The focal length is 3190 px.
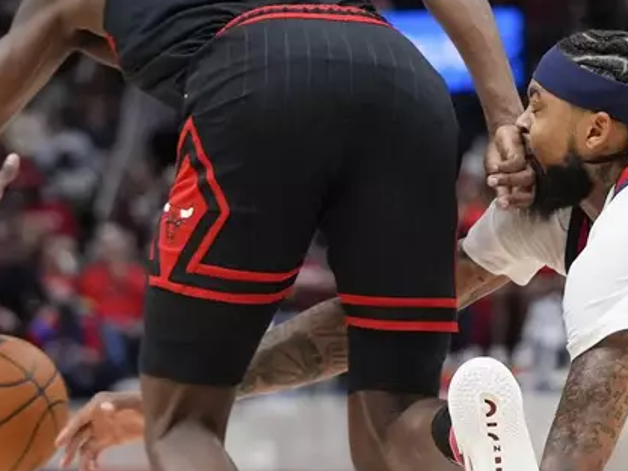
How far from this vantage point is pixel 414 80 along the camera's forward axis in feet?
24.6

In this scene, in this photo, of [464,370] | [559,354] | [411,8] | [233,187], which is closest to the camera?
[464,370]

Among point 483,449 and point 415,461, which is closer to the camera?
point 483,449

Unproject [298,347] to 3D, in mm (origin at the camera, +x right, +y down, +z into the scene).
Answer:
(-43, 302, 8566)

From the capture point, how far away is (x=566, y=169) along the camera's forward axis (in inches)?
278

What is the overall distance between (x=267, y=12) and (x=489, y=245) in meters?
1.02

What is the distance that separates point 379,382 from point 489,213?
662 millimetres

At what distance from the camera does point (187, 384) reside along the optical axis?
7445 millimetres

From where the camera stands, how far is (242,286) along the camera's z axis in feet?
23.9

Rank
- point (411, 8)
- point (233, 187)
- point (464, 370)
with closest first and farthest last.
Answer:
point (464, 370)
point (233, 187)
point (411, 8)

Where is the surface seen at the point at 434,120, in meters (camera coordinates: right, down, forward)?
(0.28, -0.27, 7.53)

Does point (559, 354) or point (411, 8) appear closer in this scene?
point (559, 354)

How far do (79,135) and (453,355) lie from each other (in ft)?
22.8

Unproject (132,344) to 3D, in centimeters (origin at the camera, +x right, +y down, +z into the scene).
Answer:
(-129, 78, 2262)

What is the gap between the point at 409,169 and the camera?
7.42 metres

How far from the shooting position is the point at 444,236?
7.55 m

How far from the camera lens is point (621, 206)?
645 centimetres

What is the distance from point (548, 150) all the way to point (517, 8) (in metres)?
23.2

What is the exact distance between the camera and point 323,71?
7291 mm

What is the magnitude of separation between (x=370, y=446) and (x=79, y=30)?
1427 millimetres

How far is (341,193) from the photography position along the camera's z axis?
7421 millimetres

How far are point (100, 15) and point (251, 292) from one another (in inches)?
40.1

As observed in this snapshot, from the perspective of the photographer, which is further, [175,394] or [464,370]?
[175,394]
